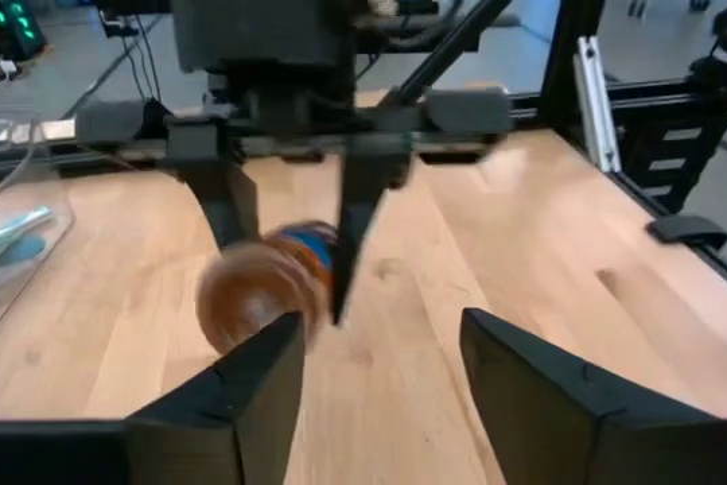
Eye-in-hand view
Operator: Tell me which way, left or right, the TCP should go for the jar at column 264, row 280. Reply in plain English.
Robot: To line up with the jar at column 264, row 280, the gripper must shift left.
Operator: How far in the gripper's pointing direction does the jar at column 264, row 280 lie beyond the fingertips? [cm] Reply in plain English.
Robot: Projected onto the approach axis, the distance from the fingertips to the jar at column 264, row 280 comes to 4.1 cm.
